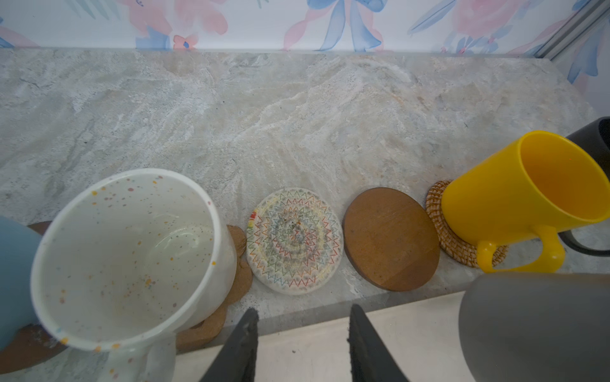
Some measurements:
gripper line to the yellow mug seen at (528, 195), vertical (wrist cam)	1.1 centimetres up
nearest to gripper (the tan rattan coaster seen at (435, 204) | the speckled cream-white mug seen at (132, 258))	the speckled cream-white mug
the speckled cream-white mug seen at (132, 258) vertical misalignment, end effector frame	3.6 centimetres down
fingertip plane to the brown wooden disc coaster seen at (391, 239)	12.7 centimetres
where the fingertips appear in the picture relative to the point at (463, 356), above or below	above
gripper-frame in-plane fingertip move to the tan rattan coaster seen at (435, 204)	17.1 centimetres right / 4.1 centimetres down
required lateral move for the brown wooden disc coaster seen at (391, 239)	right
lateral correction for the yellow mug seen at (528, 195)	right
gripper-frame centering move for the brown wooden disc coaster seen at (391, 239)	10.2 centimetres right / 5.7 centimetres down
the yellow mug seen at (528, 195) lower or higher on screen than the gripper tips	higher
